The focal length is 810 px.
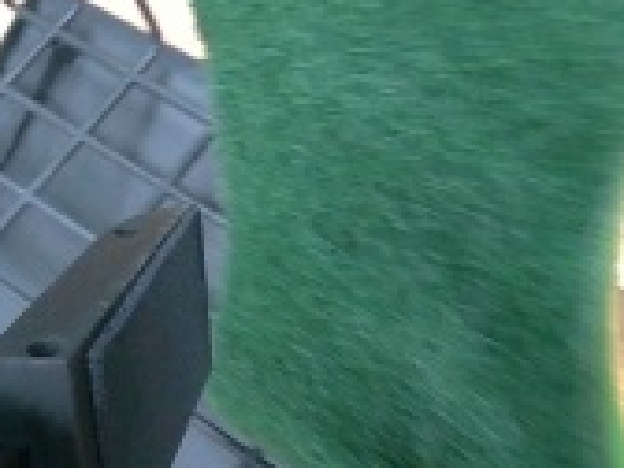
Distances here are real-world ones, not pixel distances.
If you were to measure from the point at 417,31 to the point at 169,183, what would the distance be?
0.11 metres

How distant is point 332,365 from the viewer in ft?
0.42

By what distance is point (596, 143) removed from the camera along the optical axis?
0.10 meters

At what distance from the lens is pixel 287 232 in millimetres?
124

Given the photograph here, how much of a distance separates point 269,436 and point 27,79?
0.427 ft

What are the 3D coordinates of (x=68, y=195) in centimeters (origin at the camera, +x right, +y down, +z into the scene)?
(-6.1, -1.0, 21.3)

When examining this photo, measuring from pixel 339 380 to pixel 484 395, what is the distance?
2.4cm

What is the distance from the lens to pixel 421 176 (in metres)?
0.11

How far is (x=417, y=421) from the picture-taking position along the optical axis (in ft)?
0.40

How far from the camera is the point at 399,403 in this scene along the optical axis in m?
0.12

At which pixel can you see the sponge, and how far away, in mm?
(432, 235), 112 mm

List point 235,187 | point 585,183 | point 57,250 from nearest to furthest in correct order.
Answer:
point 585,183 < point 235,187 < point 57,250

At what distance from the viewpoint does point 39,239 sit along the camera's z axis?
0.21 metres

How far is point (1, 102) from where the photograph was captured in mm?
222

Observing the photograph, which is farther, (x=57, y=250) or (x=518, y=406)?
(x=57, y=250)

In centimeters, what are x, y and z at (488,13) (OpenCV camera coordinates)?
(2.2, -2.8, 9.9)

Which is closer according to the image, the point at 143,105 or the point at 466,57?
the point at 466,57

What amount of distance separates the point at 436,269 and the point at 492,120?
2.3 cm
